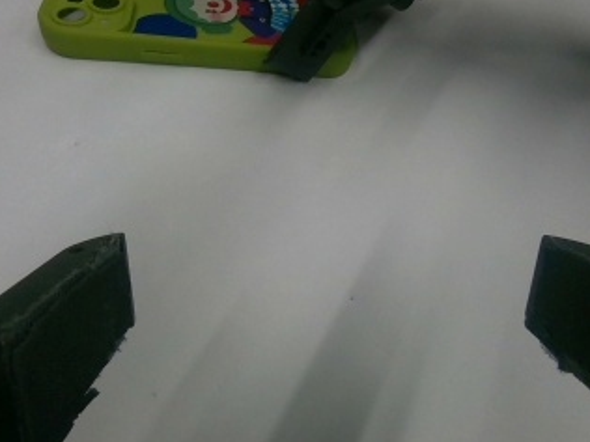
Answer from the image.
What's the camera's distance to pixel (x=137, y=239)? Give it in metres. Roughly 0.142 m
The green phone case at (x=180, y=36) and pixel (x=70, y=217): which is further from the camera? The green phone case at (x=180, y=36)
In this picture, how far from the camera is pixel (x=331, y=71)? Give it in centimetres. Roughly 20.4 cm
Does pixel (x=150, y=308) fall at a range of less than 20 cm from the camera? Yes
